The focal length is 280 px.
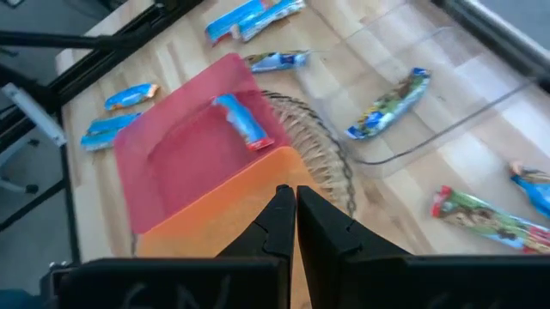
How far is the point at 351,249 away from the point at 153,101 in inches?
22.44

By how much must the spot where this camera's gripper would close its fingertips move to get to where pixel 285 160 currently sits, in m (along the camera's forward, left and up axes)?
(0.262, -0.006, 0.009)

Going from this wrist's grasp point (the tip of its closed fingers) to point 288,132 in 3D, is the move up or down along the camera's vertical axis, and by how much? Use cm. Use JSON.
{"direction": "up", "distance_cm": 5.0}

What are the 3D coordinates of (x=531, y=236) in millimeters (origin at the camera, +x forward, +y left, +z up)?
(279, -260, -84)

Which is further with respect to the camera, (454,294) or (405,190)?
(405,190)

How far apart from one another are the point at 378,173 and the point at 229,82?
28.1cm

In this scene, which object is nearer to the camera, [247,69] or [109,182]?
[247,69]

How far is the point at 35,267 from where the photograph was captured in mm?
1656

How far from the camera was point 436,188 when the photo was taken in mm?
340

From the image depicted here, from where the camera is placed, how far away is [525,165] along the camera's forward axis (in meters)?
0.317

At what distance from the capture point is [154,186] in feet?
1.573

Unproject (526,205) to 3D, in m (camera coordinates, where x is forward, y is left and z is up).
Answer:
(0.303, -0.277, -0.058)

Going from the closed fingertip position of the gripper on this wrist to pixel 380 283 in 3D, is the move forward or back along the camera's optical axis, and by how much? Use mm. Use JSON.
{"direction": "back", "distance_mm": 65}

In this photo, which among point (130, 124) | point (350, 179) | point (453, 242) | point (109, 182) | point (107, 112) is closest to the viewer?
point (453, 242)

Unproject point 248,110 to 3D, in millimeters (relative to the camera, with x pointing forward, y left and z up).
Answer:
(466, 41, 71)

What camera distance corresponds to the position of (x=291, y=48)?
0.486 m

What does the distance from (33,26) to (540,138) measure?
3516mm

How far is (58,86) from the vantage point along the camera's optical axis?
2.164ft

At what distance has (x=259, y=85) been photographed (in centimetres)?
48.3

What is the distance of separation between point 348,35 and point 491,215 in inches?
12.72

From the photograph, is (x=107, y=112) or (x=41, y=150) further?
(x=41, y=150)

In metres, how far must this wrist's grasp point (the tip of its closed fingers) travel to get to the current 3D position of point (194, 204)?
0.286

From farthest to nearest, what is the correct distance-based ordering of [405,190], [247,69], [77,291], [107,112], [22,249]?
[22,249]
[107,112]
[247,69]
[405,190]
[77,291]

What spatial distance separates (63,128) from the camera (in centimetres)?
63.4

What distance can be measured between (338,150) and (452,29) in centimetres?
24.1

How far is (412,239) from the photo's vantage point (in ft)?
1.086
